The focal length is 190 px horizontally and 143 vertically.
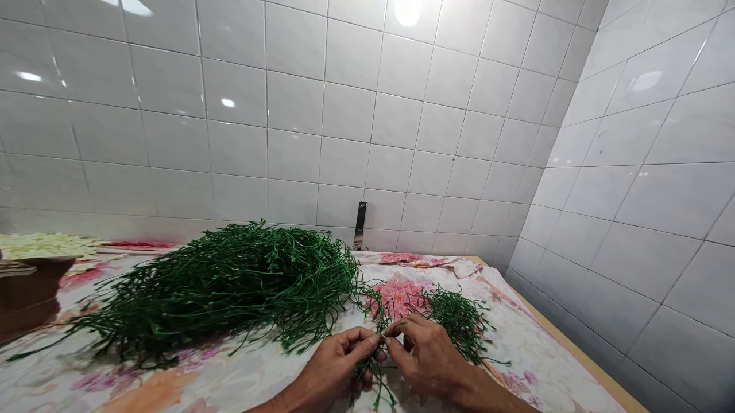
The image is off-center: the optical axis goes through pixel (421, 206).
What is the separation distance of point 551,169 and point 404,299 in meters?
0.784

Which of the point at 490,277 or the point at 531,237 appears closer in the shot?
the point at 490,277

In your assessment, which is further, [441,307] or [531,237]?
[531,237]

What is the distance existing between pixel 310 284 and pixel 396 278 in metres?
0.250

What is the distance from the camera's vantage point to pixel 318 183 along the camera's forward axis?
0.617 metres

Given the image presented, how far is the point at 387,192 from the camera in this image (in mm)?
660

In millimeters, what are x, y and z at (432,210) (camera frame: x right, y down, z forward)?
(44, 19, 714)

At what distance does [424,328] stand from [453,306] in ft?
0.639

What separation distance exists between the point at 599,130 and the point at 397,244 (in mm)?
825

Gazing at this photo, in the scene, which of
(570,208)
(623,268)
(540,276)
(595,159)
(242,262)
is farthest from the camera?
(540,276)

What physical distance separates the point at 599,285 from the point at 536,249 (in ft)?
0.741

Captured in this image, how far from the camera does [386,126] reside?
1.935ft

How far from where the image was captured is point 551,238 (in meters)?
0.693

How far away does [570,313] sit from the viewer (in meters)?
0.594

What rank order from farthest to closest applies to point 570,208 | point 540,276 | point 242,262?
point 540,276 > point 570,208 > point 242,262

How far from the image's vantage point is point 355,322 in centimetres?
38.6

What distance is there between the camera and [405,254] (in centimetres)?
65.2

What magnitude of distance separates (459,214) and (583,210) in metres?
0.397

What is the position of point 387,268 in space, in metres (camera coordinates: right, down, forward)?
(-0.105, 0.267, 0.600)

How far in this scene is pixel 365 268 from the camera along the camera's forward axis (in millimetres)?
598

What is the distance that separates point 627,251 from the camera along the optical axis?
48.9 cm

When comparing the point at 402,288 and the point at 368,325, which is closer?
the point at 368,325

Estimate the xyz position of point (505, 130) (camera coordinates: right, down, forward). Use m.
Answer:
(0.302, -0.360, 0.661)
